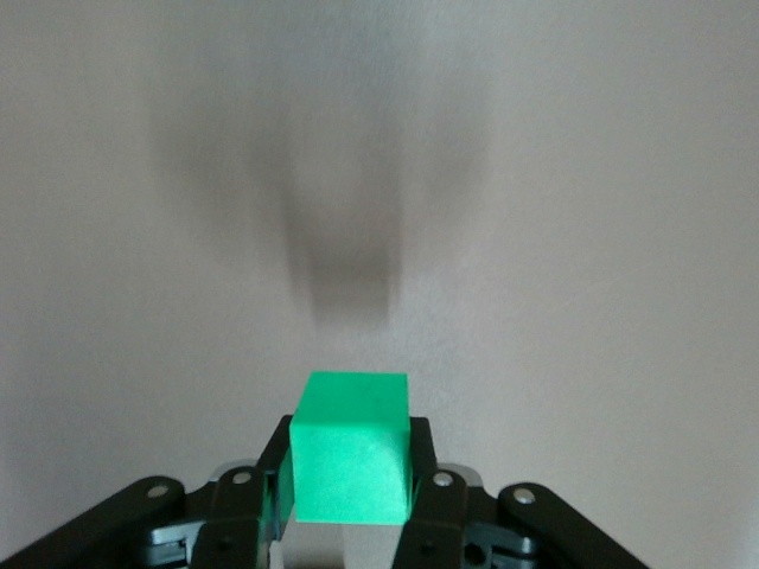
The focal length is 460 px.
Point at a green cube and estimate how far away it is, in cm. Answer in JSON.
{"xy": [351, 447], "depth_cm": 12.9}
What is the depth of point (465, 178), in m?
0.20
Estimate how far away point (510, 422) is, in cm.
24.4
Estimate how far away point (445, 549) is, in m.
0.09
